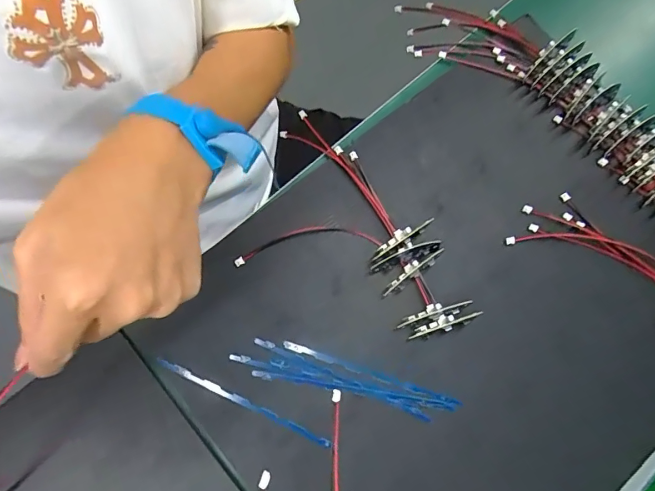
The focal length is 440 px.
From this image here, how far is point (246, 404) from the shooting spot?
0.36 metres

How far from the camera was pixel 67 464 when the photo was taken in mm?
346

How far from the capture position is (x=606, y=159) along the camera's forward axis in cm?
43.3

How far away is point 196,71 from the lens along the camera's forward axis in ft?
1.08

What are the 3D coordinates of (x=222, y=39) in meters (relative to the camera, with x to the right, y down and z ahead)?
(-0.078, -0.153, 0.328)

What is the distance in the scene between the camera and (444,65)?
44.4cm

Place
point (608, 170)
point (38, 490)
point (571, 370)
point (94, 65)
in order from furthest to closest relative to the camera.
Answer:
point (608, 170) → point (571, 370) → point (38, 490) → point (94, 65)

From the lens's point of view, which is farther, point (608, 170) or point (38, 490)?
point (608, 170)

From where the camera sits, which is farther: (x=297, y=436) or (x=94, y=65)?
(x=297, y=436)

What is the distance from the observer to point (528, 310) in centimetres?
39.5

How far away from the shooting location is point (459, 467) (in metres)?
0.38

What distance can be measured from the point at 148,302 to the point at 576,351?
352mm

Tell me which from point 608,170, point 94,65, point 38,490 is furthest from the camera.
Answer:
point 608,170

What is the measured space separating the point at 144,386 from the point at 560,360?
0.35 m

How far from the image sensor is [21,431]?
1.133 ft

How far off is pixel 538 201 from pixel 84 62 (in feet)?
1.22

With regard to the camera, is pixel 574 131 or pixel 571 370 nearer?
pixel 571 370

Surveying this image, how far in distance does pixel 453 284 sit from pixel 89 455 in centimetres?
33.2

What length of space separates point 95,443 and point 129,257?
0.762 ft

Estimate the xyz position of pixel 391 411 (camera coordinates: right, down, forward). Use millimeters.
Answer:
(61, 158, 421)

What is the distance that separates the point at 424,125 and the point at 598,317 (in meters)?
0.23

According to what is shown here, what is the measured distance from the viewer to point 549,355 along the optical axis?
387mm

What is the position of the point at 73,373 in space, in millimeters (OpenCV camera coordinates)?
(-205, 104, 358)
